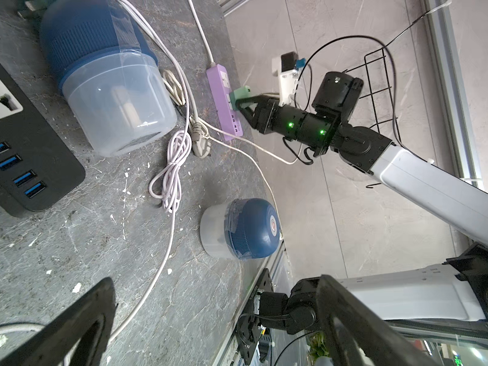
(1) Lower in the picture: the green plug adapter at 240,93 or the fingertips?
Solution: The fingertips are lower in the picture.
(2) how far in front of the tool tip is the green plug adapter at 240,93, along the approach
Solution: 422 mm or so.
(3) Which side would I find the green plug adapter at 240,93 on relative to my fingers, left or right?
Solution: I'd say right.
